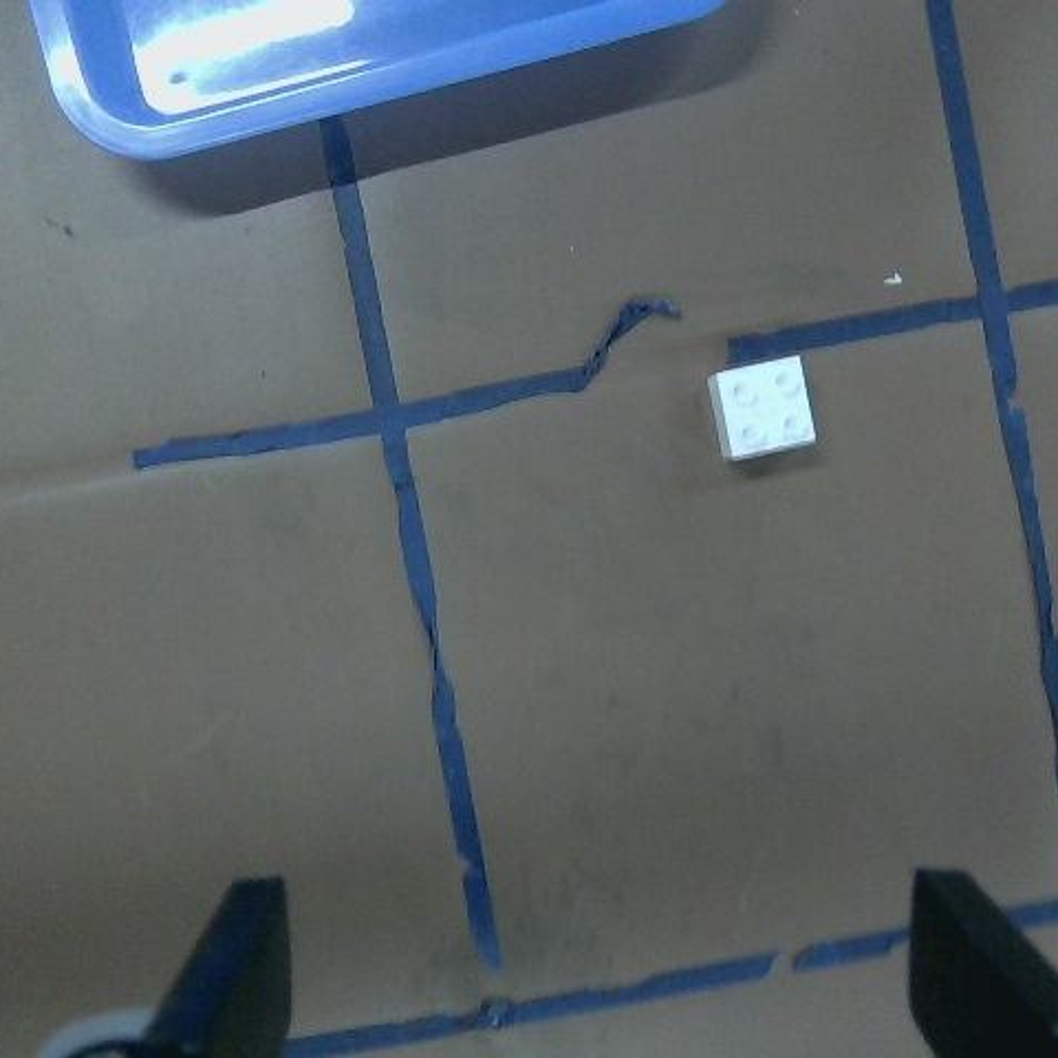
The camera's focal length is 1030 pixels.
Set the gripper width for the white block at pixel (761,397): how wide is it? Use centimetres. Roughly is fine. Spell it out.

Three centimetres

